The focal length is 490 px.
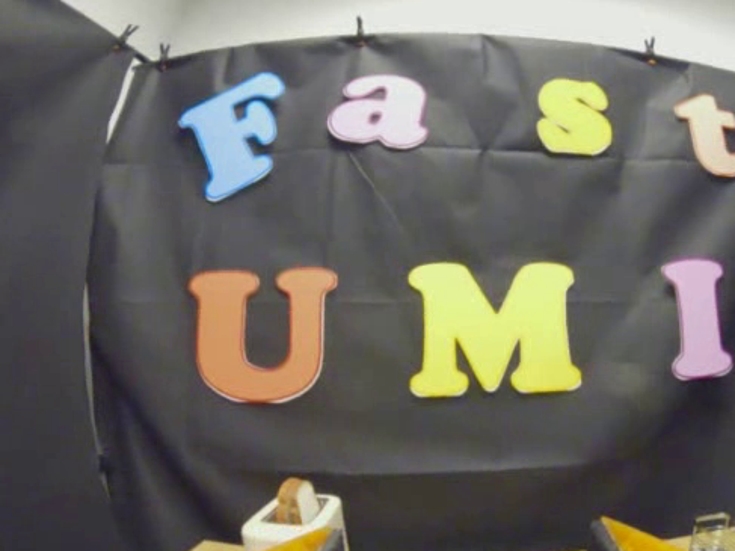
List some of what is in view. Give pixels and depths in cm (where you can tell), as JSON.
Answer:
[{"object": "white box", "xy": [293, 520], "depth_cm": 66.8}, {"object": "glass jar", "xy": [716, 539]}]

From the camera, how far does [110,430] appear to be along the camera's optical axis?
96.9 centimetres

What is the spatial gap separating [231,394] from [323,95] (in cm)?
81.3

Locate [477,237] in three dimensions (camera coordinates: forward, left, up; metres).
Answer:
(1.000, -0.223, 0.092)

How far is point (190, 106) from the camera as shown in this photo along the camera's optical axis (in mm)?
1187

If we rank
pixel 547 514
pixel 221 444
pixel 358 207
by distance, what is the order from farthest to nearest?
pixel 358 207
pixel 221 444
pixel 547 514

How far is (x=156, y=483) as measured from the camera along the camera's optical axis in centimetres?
93.0

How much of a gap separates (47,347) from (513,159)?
1098mm

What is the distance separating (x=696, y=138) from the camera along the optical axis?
39.43 inches

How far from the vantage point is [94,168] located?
3.462ft

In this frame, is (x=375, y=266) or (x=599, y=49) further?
(x=599, y=49)

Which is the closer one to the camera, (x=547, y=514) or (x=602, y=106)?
(x=547, y=514)

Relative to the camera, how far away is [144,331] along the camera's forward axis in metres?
0.996

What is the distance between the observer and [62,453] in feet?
2.686

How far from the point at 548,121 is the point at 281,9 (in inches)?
37.74

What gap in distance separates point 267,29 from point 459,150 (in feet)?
2.649

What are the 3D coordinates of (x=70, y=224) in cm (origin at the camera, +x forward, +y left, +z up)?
(97.1, 67.9, 15.8)

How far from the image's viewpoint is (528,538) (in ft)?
2.644
